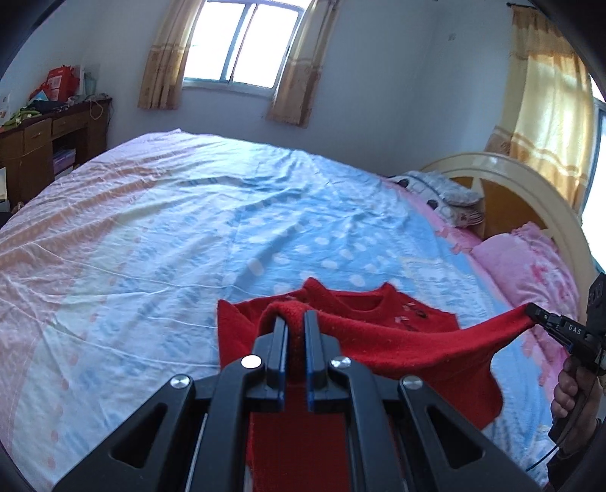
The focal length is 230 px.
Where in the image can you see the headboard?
(530,178)

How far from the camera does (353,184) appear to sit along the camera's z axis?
35.70 inches

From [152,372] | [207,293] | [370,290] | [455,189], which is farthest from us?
[455,189]

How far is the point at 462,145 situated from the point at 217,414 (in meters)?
1.80

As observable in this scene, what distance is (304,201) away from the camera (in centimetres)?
59.6

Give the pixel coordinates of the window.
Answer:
(242, 42)

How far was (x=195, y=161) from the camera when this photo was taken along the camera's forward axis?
0.64 meters

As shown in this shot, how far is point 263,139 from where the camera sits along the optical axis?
1.76 metres

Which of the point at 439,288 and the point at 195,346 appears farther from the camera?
the point at 439,288

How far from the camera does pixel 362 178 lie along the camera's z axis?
3.540 feet

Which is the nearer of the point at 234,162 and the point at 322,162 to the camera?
the point at 234,162

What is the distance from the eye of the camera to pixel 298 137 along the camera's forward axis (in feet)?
5.86

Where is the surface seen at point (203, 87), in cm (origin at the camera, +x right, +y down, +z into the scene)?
(-75.4, -139.0, 140.2)

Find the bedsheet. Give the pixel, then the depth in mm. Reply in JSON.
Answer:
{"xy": [189, 246], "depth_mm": 327}

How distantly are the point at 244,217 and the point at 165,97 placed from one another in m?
1.74

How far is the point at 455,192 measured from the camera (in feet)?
3.36

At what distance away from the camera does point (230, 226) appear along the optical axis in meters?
0.40

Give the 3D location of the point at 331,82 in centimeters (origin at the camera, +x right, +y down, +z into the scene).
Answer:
(30.6, -147.3, 151.7)

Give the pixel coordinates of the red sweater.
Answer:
[398, 341]

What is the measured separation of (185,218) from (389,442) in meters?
0.42

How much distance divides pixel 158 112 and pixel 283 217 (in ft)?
6.09
